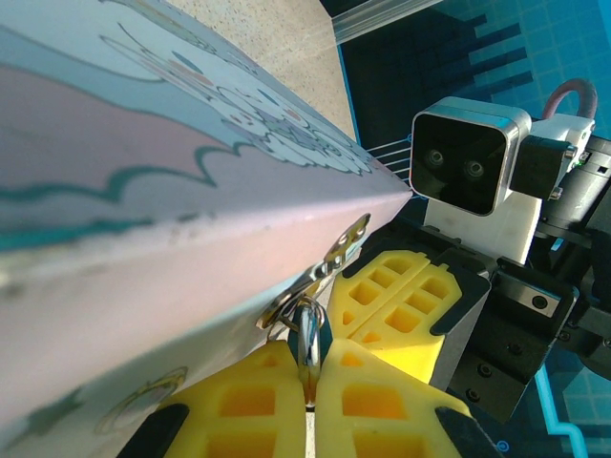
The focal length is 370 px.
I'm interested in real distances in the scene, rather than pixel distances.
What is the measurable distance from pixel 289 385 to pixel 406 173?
2.193 ft

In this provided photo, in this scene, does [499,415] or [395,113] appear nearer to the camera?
[499,415]

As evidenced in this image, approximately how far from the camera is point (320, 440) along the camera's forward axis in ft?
0.178

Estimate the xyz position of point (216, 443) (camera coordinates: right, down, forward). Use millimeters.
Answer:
(-14, 34, 58)

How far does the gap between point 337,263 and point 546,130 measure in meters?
0.119

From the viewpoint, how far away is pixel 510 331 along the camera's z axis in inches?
6.54

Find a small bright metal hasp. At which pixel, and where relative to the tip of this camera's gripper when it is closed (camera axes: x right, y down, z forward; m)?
(339, 253), offset (0.007, -0.028, 0.001)

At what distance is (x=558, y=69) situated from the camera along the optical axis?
599 millimetres

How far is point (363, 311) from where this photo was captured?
14.0 centimetres

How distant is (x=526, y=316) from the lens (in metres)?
0.166

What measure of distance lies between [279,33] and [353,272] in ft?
1.220

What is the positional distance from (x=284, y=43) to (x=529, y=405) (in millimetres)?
655

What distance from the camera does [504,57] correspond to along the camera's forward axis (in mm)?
632

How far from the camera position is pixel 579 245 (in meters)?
0.216

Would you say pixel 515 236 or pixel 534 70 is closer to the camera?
pixel 515 236

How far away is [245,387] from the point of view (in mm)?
70

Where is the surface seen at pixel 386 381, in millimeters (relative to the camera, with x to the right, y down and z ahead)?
(15, 29, 71)

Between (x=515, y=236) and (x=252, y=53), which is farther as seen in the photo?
(x=252, y=53)
